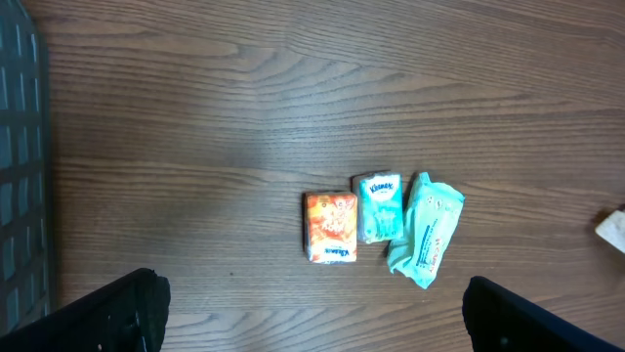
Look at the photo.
Give the true size of the teal tissue pack at pixel 376,187 along its longest axis. I need it in cm. 7.5 centimetres, roughly.
How far does the teal tissue pack at pixel 376,187 sit from the teal wipes pack at pixel 435,201 in cm? 8.1 centimetres
What's the camera depth reading for the orange tissue pack at pixel 330,208 in cm? Estimated at 32.8 centimetres.
what length is the orange tissue pack at pixel 330,208
I need it in cm. close to 7.6 centimetres
With the gripper opened to 4 centimetres, will the orange tissue pack at pixel 330,208 fit between the fingers? Nope
For a 2.6 centimetres opening, is the teal tissue pack at pixel 376,187 narrow enough? Nope
Report the depth value at the teal wipes pack at pixel 435,201. I need it in cm. Roughly 36.8 centimetres.
